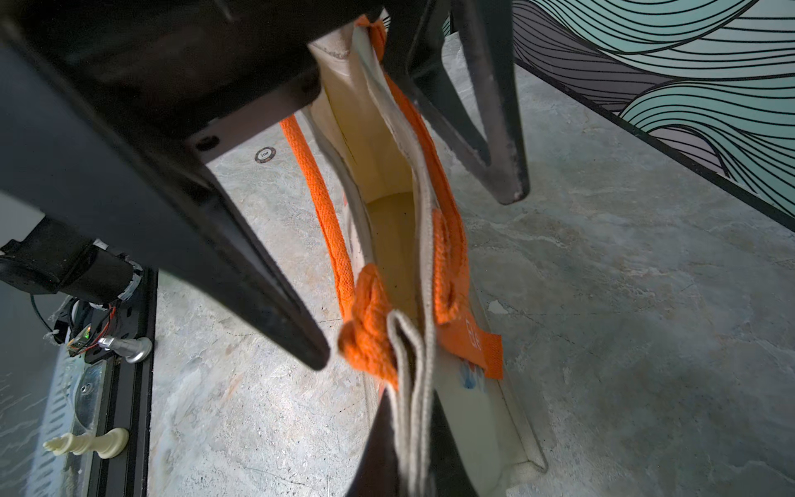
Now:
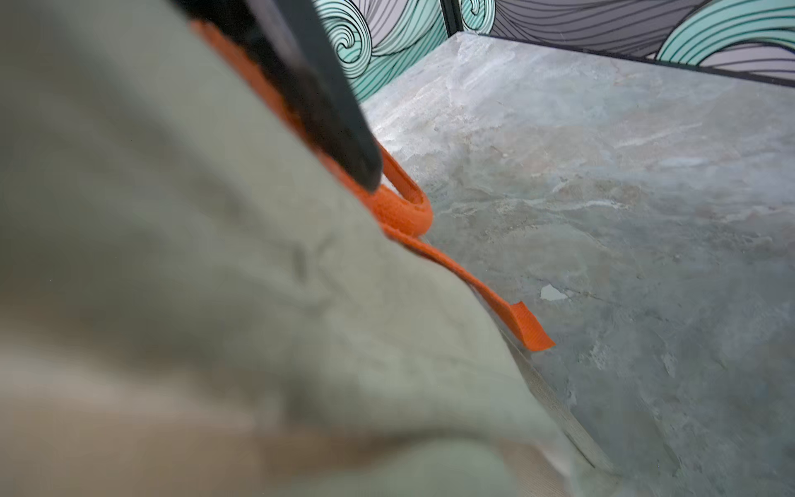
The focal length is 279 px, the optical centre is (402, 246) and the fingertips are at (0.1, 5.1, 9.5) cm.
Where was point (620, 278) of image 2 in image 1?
[549, 305]
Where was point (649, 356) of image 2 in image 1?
[555, 367]
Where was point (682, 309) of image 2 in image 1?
[584, 336]
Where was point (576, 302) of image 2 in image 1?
[513, 318]
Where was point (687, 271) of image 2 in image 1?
[595, 308]
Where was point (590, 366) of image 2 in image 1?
[514, 369]
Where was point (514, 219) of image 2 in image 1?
[479, 238]
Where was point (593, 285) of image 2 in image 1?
[529, 306]
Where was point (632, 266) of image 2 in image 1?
[559, 297]
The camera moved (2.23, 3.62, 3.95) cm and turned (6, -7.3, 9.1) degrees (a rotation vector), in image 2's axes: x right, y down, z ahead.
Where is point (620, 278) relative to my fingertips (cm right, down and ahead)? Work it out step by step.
Match in image 1: (549, 305)
Lens distortion: small, but non-square pixels can throw off triangulation
Depth by eye: about 24.1 cm
Right of the camera: about 18.9 cm
Down from the camera: about 2.6 cm
Offset = (right, down, depth) - fingertips = (18.9, 2.6, 24.1) - (0.1, 5.1, 9.5) = (18.8, -2.5, 14.6) cm
Between the fingers? no
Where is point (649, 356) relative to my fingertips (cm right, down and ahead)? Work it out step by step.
Match in image 1: (555, 367)
Lens distortion: small, but non-square pixels can throw off triangulation
Depth by eye: about 20.5 cm
Right of the camera: about 18.2 cm
Down from the camera: about 7.6 cm
Offset = (right, down, depth) - fingertips = (18.2, 7.6, 20.5) - (0.1, 5.1, 9.5) = (18.1, 2.5, 11.0) cm
Between the fingers? no
